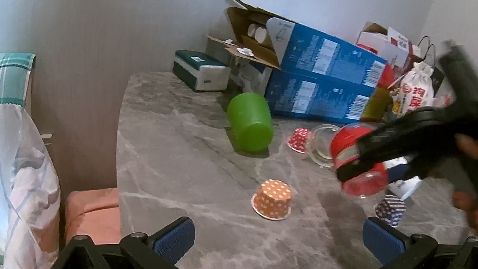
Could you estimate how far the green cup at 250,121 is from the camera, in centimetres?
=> The green cup at 250,121 sits about 37.2 cm away.
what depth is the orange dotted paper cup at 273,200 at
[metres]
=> 0.284 m, roughly.
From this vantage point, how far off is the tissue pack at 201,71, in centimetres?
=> About 52.0 cm from the camera.
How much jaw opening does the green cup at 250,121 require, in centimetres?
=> I'd say 6.4 cm.
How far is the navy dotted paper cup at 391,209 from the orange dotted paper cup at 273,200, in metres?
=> 0.179 m or so.
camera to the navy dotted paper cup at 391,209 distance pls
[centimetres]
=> 34.1 cm or so.
